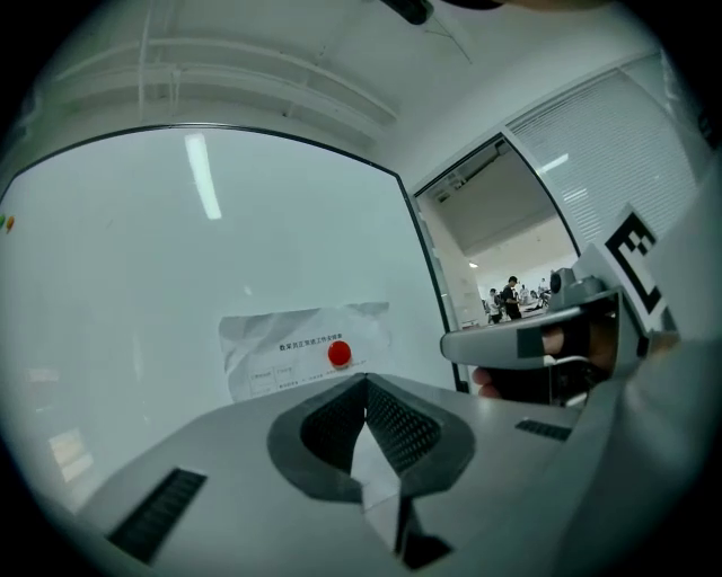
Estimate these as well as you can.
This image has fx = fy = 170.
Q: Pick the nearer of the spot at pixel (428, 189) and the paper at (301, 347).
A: the paper at (301, 347)
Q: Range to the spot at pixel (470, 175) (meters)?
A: around 2.35 m
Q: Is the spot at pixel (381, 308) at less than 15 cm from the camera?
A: nope
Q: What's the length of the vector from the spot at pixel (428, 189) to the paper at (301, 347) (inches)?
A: around 59 in
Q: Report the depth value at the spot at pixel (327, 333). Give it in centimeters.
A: around 20 cm
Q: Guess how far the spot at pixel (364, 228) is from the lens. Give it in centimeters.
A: around 29 cm
